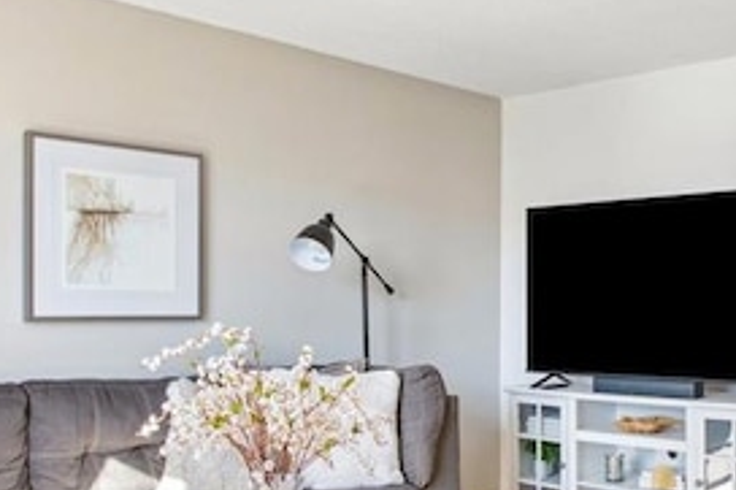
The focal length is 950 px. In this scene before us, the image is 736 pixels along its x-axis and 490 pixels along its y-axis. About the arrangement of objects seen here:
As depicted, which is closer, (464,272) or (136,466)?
(136,466)

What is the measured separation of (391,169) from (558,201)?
3.11 ft

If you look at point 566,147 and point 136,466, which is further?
point 566,147

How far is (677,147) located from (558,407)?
1.41 m

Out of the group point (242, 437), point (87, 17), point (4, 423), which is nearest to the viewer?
point (242, 437)

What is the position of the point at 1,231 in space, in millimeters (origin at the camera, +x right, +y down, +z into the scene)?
(-1258, -34, 3656)

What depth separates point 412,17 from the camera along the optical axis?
13.1ft

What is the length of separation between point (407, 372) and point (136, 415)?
3.35 feet

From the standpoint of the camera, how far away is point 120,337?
3.91m

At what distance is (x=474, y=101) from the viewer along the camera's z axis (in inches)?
207

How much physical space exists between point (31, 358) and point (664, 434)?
2.60m

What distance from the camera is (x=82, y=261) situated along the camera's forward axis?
3.81m

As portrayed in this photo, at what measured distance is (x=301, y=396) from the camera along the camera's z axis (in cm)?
217

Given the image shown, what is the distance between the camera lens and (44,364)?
3722 millimetres

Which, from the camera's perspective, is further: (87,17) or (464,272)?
(464,272)

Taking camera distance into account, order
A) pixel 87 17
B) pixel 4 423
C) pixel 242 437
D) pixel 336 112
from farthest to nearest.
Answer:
pixel 336 112 > pixel 87 17 > pixel 4 423 > pixel 242 437

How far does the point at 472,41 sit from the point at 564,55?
473 mm

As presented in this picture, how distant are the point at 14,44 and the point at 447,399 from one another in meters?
2.02

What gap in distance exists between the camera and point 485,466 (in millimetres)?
5084

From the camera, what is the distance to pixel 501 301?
17.2 ft

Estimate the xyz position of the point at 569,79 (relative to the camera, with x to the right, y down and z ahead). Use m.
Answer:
(1.05, -0.86, 4.89)

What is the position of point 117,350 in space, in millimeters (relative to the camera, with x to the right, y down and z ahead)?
(-944, 420, 3900)

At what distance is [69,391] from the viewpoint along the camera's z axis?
3457 mm
